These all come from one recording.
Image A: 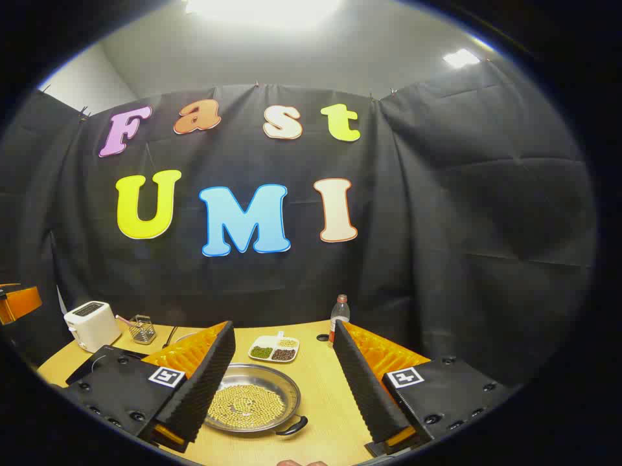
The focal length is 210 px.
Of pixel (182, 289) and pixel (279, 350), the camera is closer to pixel (279, 350).
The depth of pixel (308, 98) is 91 cm.
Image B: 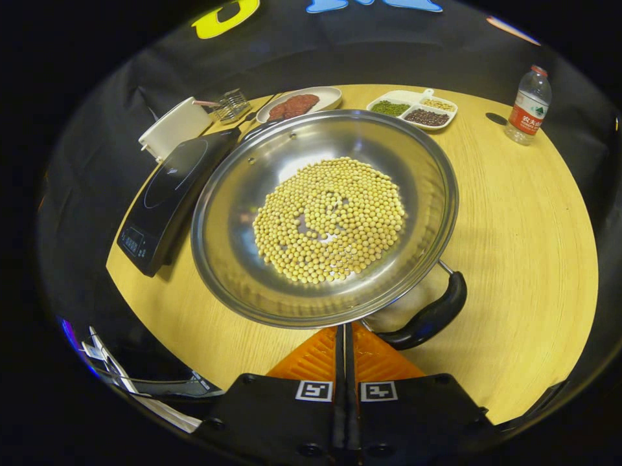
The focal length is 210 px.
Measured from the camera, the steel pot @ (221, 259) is 20 cm away.
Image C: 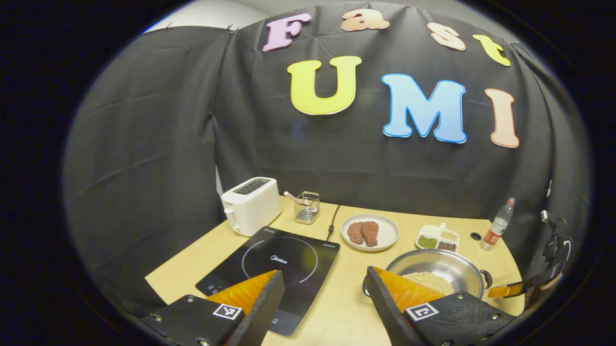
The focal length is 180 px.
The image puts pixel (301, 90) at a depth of 76 cm.
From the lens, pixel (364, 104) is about 68 cm away.
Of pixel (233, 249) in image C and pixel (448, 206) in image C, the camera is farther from pixel (448, 206) in image C.
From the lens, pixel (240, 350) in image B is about 20 cm away.
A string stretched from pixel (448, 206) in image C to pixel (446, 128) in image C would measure 42 cm.
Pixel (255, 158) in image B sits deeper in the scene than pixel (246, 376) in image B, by 18 cm.
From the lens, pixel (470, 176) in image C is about 56 cm away.
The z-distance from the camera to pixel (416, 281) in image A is 81 cm.
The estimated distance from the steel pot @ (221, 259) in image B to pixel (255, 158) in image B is 15 cm.
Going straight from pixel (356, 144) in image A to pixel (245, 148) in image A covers 55 cm.
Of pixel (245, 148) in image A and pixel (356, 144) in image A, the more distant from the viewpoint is pixel (356, 144) in image A.
